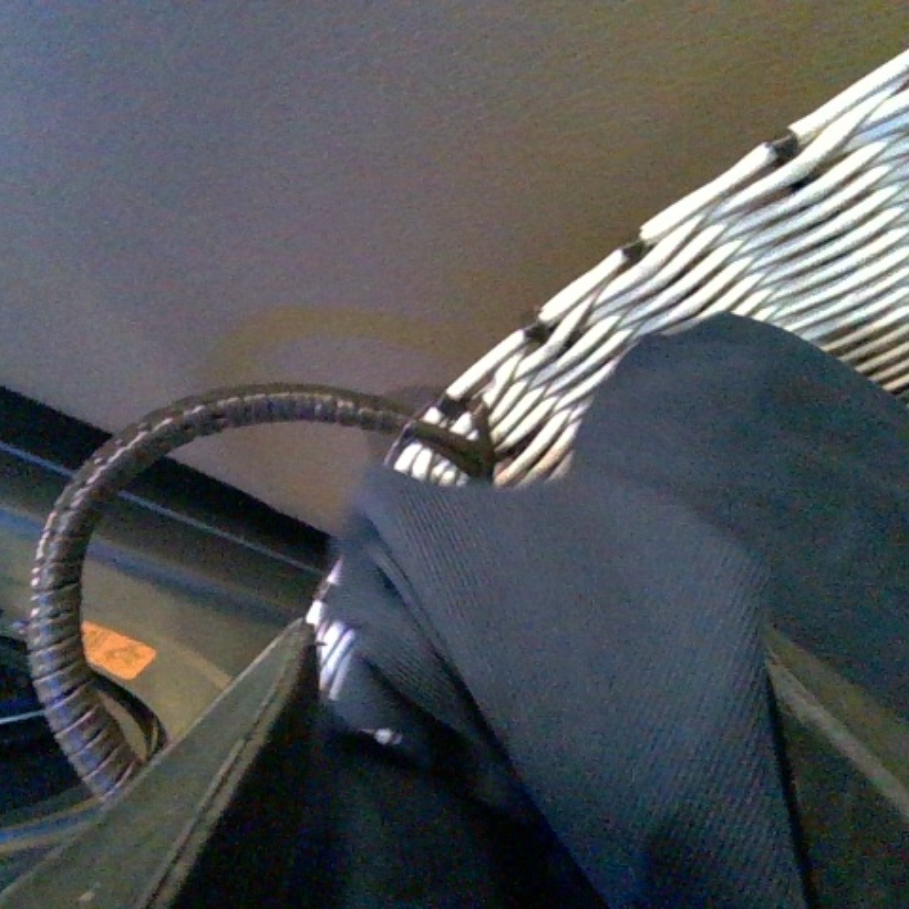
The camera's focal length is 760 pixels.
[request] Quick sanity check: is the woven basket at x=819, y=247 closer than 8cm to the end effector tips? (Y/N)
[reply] N
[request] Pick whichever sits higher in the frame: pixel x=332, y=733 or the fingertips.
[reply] the fingertips
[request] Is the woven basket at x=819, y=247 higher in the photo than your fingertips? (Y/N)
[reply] Y
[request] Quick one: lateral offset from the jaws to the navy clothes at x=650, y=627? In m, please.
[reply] 0.019m right
